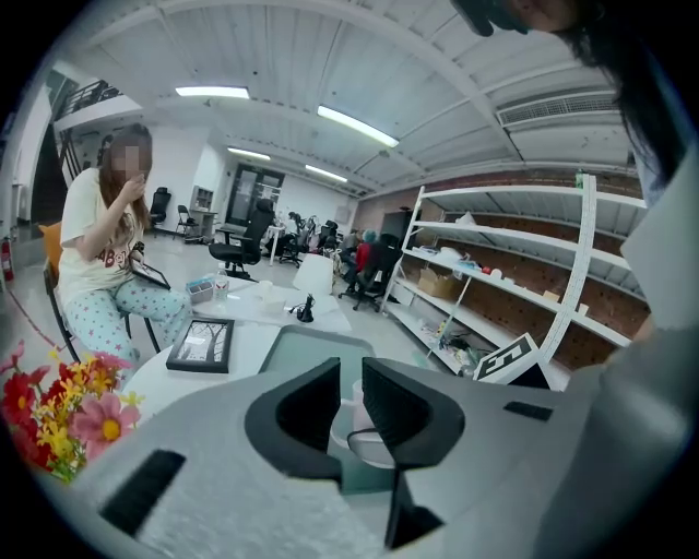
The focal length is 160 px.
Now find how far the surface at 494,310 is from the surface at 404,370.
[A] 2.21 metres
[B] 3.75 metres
[A]
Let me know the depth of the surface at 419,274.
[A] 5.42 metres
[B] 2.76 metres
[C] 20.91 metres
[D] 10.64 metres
[B]
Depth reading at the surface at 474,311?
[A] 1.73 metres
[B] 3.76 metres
[A]
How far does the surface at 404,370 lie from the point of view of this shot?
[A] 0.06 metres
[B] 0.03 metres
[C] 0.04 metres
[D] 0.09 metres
[D]
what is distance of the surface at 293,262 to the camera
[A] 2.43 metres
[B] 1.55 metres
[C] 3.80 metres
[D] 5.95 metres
[C]
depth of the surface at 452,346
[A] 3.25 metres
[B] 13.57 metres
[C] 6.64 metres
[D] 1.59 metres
[D]
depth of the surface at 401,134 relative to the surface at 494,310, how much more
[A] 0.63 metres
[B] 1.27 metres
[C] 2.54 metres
[A]
